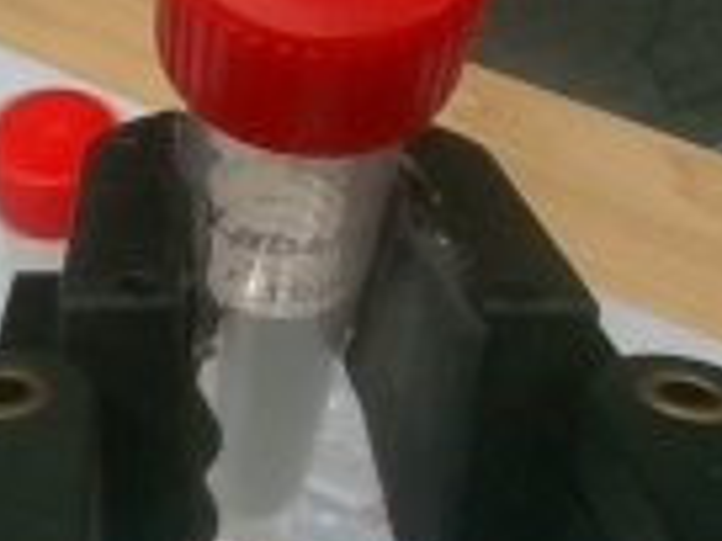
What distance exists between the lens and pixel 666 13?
1.458m

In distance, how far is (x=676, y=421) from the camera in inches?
2.88

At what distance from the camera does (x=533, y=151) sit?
1.267ft

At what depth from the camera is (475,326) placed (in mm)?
77

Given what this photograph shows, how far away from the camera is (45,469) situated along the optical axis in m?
0.063

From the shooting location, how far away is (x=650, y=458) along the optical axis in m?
0.070

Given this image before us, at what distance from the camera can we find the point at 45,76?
340 millimetres

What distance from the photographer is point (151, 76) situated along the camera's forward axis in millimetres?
378

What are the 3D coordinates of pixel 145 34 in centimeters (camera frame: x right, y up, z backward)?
(-7.5, 8.2, -39.2)

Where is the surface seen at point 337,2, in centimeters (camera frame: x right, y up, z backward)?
(-0.1, 1.4, -5.9)

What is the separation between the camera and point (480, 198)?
0.090 m

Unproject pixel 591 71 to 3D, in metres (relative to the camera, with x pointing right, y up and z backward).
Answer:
(0.257, 0.230, -1.365)
